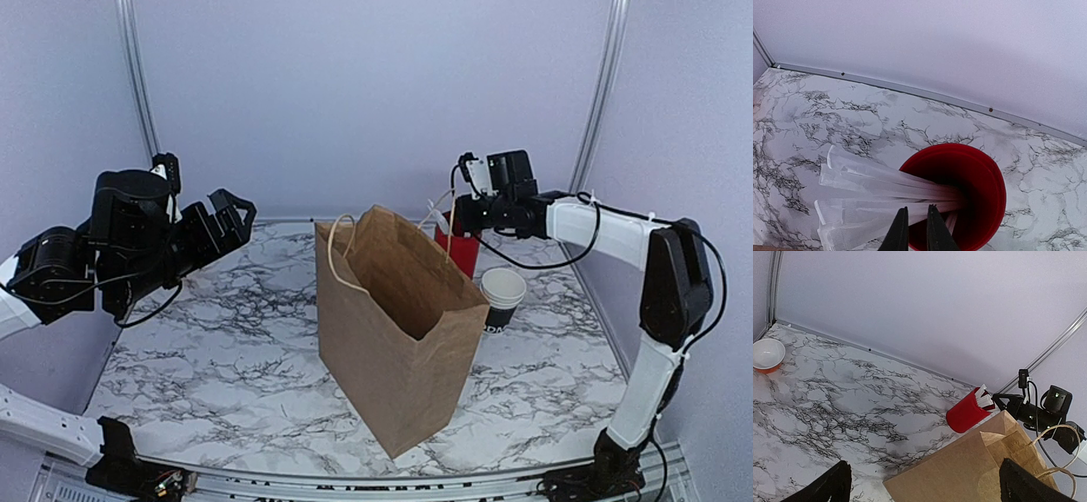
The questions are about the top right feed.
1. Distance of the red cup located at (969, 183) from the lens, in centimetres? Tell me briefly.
Around 21.6 cm.
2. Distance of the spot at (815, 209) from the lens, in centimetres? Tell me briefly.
Around 27.2 cm.
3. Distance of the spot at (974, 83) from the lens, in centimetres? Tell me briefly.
Around 35.7 cm.
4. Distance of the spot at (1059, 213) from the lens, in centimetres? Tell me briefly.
Around 23.7 cm.
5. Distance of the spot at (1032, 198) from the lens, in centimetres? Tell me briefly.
Around 26.3 cm.
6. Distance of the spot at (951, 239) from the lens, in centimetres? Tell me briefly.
Around 6.2 cm.
